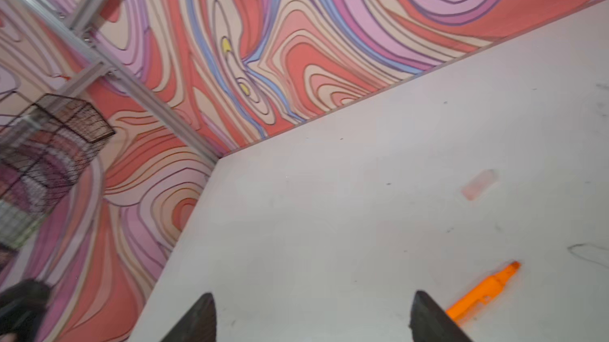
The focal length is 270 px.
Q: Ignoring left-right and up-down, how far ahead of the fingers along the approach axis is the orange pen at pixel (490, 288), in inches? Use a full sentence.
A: The axial distance from the jaws to the orange pen at pixel (490, 288) is 4.2 in.
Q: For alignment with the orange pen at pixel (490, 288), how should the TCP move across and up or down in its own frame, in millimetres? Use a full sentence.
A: Move the gripper 170 mm to the right and 130 mm down.
